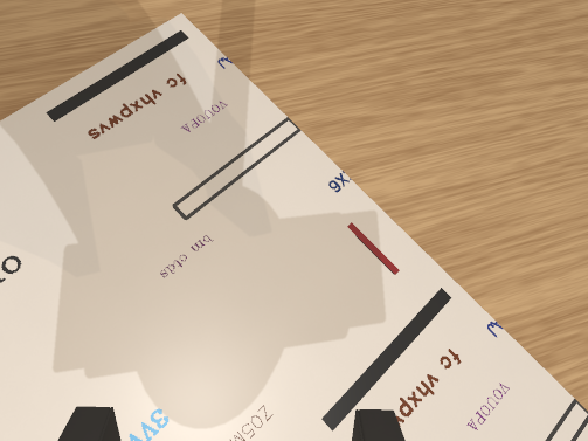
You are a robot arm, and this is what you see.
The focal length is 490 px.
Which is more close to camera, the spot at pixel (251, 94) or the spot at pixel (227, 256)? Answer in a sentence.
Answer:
The spot at pixel (227, 256) is nearer.
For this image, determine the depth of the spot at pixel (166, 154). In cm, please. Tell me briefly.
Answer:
Estimated at 21.3 cm.
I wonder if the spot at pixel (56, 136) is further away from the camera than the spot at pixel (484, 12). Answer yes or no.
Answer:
No.
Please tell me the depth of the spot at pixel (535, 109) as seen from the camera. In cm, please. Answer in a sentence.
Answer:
It's 26.3 cm away.
